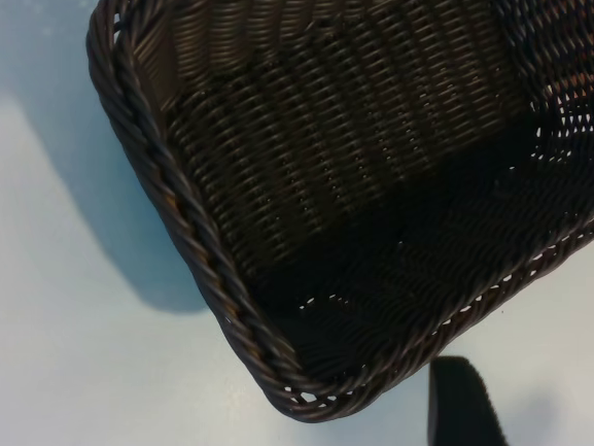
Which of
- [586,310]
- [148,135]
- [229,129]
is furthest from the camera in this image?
[586,310]

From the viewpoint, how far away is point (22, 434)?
26.6 cm

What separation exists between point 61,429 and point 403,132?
0.239 meters

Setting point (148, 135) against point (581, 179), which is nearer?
point (148, 135)

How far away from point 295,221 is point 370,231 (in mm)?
45

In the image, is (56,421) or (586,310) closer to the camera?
(56,421)

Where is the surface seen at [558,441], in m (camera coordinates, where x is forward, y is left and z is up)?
(0.387, -0.190, -0.158)

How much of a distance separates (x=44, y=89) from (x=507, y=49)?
0.263 m

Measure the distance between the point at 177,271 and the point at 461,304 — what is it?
0.146 meters

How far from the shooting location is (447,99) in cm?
31.7

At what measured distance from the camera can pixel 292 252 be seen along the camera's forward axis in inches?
11.31

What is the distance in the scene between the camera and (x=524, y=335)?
1.192 ft

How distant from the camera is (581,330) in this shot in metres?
0.385

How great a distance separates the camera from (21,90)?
25.2 cm

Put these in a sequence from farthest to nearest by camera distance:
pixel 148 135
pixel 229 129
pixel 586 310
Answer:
pixel 586 310, pixel 229 129, pixel 148 135

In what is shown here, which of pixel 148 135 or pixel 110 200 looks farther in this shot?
pixel 110 200

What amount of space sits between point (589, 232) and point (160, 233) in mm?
219

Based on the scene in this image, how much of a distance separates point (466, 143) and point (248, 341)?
7.69 inches

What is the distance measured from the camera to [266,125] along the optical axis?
276mm

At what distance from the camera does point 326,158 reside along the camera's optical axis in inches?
11.47

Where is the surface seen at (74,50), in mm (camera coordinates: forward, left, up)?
(258, 106, 82)

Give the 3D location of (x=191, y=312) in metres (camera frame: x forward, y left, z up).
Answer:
(0.292, 0.057, -0.048)

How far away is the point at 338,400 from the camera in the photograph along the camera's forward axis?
223 millimetres
